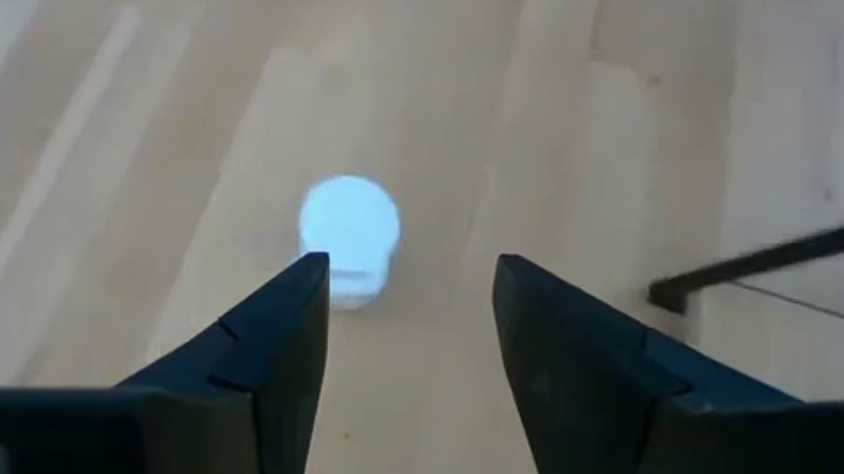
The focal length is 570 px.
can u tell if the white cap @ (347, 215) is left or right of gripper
Left

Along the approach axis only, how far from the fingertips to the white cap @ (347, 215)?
~4.4 in

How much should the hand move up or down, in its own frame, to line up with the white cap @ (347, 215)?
Down by 1.3 in

